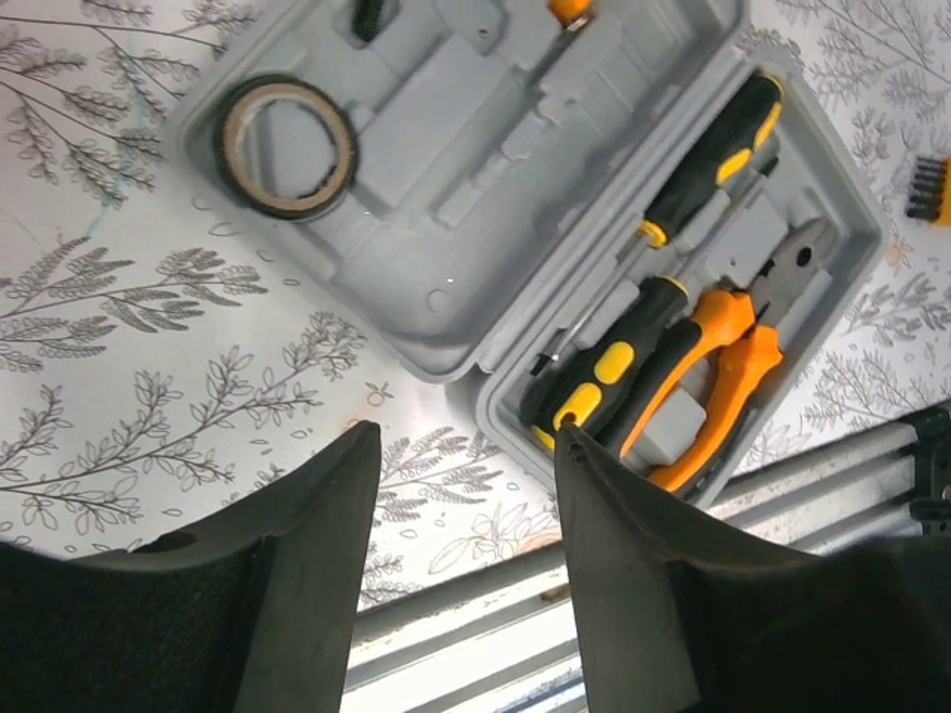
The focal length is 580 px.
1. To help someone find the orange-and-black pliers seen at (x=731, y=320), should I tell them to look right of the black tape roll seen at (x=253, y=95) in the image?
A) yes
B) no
A
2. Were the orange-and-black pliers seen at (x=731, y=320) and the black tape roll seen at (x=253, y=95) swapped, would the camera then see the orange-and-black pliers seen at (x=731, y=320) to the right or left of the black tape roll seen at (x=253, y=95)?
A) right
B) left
B
